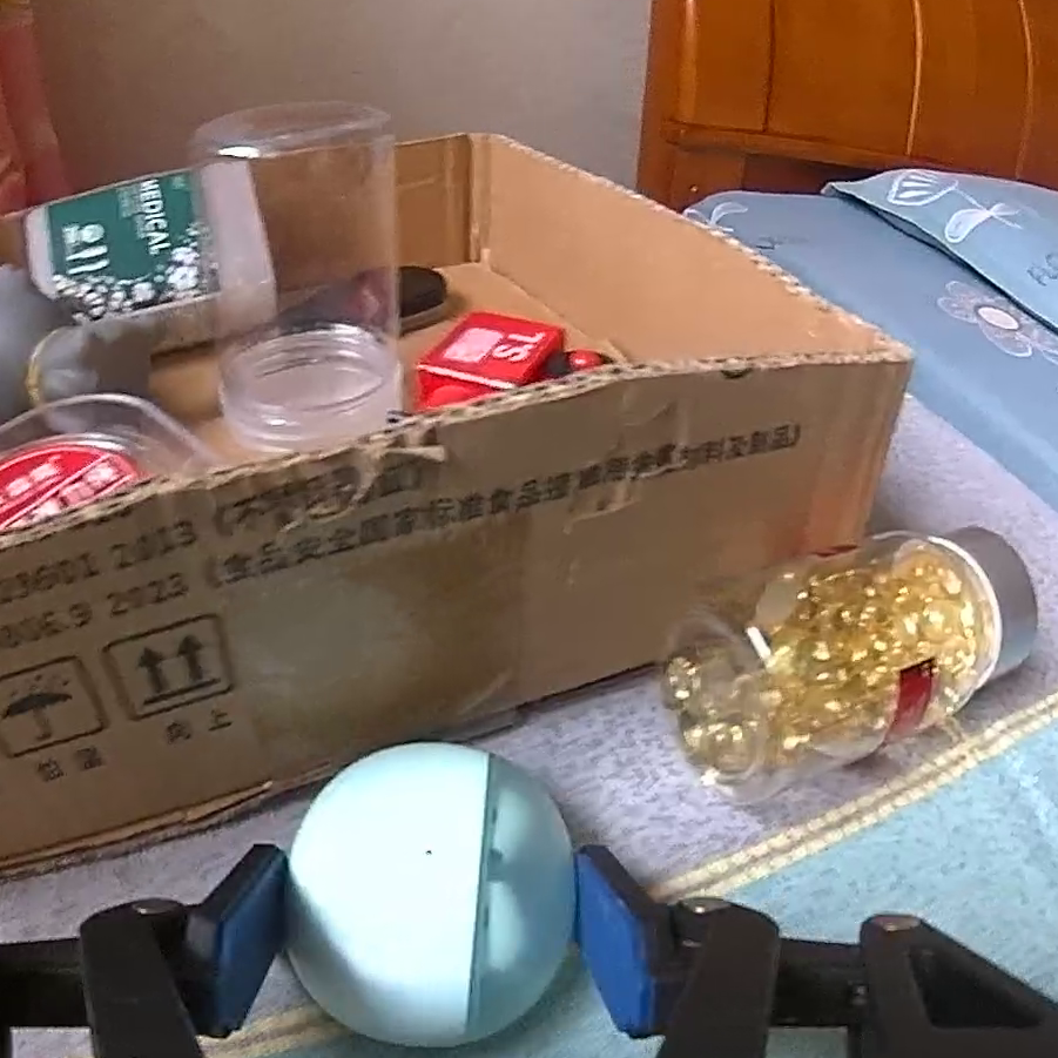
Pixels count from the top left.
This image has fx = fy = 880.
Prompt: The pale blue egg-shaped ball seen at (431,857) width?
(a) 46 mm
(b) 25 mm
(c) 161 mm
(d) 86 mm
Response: (a)

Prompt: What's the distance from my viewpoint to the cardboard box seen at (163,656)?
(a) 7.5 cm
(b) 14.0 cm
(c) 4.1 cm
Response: (b)

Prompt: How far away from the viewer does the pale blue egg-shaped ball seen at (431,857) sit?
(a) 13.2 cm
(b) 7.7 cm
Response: (a)

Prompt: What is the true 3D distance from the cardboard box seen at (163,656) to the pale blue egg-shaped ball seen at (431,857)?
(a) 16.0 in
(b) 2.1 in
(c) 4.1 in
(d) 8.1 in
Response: (b)

